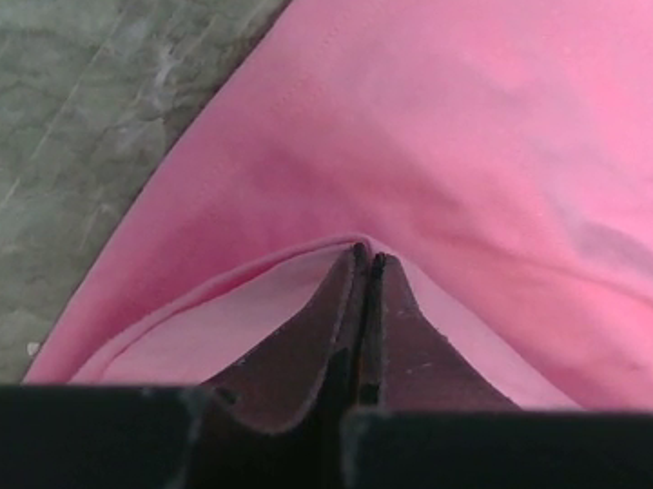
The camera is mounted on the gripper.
Given the point at (234,60) and the point at (289,227), return the one closer to the camera.

The point at (234,60)

What distance separates the point at (456,254) from the camera? Roughly is fine.

0.26m

How far back from the lens is the point at (171,35)? Roughly is fine.

0.19m

Which one is closer up, the point at (309,339) or the point at (51,133)?

The point at (309,339)

In the actual world, the point at (309,339) is how far from the point at (51,133)? Roughly is fine.

0.12m

The point at (95,281) and the point at (171,35): distance? Roughly is fine.

0.07m

